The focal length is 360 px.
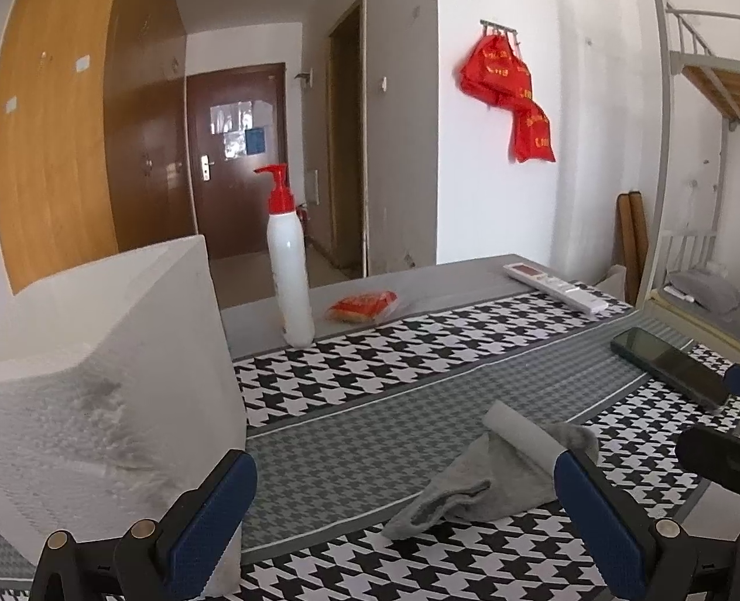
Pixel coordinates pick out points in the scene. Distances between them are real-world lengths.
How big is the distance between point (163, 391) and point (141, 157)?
189.7 centimetres

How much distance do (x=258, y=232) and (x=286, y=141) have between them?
100.3 centimetres

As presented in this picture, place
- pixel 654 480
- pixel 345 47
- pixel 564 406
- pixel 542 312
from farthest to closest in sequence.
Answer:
pixel 345 47 > pixel 542 312 > pixel 564 406 > pixel 654 480

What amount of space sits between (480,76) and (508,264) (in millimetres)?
1011

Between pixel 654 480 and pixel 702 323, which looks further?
pixel 702 323

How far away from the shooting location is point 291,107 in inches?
130.56

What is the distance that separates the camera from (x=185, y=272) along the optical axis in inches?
7.31

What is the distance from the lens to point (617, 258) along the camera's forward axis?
198.8 cm

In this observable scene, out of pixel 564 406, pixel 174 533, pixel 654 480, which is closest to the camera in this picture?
pixel 174 533

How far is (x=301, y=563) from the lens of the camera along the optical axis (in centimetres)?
16.6

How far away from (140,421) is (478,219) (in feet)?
5.106

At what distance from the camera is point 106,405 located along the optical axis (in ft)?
0.297

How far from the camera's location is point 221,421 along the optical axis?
210 mm

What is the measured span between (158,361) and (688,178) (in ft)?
8.190

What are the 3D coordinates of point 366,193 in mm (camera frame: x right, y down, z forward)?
(-31, -649, 2118)

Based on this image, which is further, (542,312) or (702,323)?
(702,323)

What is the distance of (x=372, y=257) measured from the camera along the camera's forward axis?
2218 millimetres

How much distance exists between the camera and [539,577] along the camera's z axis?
140 mm

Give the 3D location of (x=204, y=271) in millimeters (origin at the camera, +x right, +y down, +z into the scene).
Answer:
(-112, -22, 227)

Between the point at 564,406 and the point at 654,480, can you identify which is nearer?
the point at 654,480

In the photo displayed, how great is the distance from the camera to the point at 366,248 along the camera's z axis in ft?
7.505

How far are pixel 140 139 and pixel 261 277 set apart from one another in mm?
1663

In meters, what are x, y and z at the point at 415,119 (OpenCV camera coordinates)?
(0.181, -0.800, 1.433)
